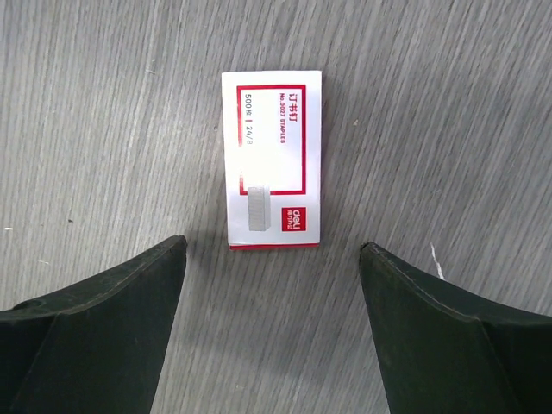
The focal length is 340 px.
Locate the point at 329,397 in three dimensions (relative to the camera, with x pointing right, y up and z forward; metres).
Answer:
(0.026, -0.095, 0.167)

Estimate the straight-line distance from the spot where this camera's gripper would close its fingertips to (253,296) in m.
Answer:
0.03

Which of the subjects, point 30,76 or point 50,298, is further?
point 30,76

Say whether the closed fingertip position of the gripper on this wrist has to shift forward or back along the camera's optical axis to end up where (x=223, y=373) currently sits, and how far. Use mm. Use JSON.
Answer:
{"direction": "forward", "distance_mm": 19}

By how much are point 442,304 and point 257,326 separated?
0.337ft

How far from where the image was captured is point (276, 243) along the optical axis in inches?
5.51

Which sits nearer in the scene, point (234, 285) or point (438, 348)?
point (438, 348)

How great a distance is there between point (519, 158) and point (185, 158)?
143 mm

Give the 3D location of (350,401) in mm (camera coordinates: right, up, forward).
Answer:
(37, -97, 167)

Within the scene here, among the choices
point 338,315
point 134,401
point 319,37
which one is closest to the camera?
point 134,401

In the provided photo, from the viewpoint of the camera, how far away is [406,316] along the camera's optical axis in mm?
95

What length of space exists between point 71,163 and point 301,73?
0.362 ft

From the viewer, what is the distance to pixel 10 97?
0.487 feet

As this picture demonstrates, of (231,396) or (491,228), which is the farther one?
(231,396)

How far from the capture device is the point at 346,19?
135mm

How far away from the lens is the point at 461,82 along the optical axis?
137mm

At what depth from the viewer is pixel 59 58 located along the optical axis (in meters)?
0.14

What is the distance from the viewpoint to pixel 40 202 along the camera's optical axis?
157 millimetres

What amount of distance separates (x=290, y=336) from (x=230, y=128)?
0.331 feet

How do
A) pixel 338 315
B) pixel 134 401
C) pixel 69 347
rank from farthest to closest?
pixel 338 315 > pixel 134 401 > pixel 69 347

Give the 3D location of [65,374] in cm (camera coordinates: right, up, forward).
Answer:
(-4.3, -3.4, 6.7)

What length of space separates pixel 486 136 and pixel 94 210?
0.18m

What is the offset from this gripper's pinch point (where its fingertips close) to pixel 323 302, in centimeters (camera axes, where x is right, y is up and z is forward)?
(2.4, -2.7, 0.9)

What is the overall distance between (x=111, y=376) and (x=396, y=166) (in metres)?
0.13

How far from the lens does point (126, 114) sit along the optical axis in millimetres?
147

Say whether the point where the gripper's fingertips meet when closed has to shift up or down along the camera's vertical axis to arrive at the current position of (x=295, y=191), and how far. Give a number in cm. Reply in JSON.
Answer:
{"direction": "up", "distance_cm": 2.4}

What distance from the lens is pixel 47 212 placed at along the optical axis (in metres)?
0.16
